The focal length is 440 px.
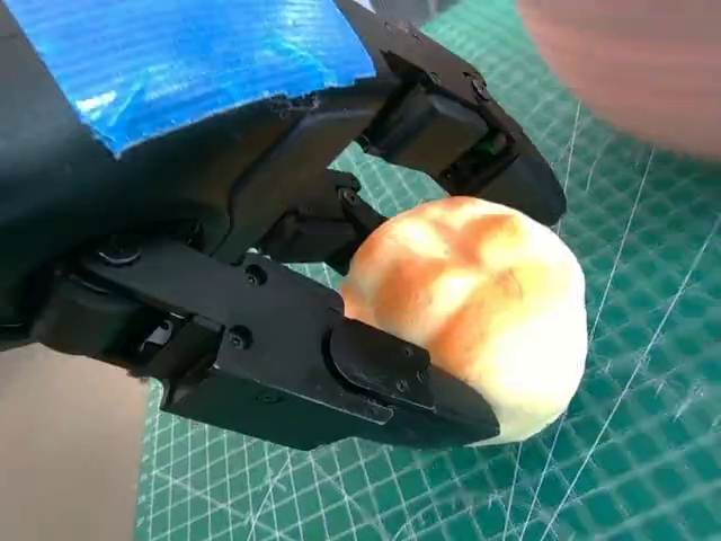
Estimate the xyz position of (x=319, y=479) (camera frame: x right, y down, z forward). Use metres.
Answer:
(-0.015, 0.078, 0.166)

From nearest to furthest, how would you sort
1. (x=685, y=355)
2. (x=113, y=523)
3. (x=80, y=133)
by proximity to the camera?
(x=80, y=133), (x=685, y=355), (x=113, y=523)

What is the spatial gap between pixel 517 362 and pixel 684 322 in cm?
8.2

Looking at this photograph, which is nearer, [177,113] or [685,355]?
[177,113]

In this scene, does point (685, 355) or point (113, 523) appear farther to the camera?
point (113, 523)

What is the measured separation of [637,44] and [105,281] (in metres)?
0.130

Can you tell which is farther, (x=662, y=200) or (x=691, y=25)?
(x=662, y=200)

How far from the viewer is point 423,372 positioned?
0.090 meters

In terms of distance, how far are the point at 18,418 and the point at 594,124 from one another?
0.375 m

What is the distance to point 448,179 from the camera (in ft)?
0.427

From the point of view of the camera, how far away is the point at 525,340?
97mm

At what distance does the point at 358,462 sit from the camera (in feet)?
0.535

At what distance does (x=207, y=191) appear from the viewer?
6.5 centimetres

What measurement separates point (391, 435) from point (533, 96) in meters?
0.216

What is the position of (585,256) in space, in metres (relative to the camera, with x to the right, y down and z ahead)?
(0.088, -0.007, 0.170)

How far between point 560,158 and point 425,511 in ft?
0.529

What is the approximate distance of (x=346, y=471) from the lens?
16.3 cm

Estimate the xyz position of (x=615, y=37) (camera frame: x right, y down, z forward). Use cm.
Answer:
(6.6, -6.1, 11.3)

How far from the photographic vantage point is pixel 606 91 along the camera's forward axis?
0.441 ft

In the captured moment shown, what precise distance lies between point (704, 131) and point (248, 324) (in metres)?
0.135

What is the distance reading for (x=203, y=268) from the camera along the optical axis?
69 mm

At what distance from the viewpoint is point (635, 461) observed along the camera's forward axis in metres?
0.126

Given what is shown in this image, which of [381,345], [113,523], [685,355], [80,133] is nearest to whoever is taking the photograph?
[80,133]
